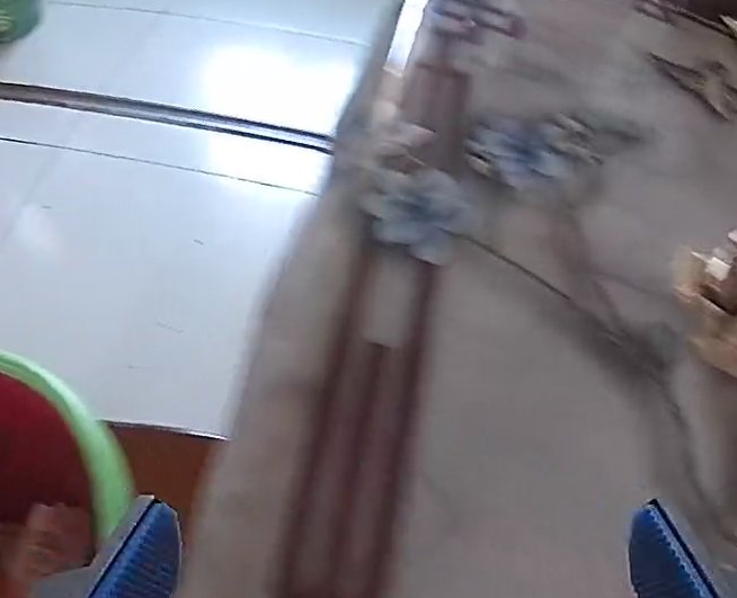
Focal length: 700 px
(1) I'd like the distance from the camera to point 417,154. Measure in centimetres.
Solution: approx. 39.5 cm
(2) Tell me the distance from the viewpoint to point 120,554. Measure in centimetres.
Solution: approx. 9.4 cm
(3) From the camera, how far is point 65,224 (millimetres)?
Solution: approx. 1272 mm
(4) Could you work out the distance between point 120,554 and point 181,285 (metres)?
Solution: approx. 1.170 m
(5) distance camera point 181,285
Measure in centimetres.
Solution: approx. 122.3 cm
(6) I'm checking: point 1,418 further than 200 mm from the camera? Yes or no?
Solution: yes
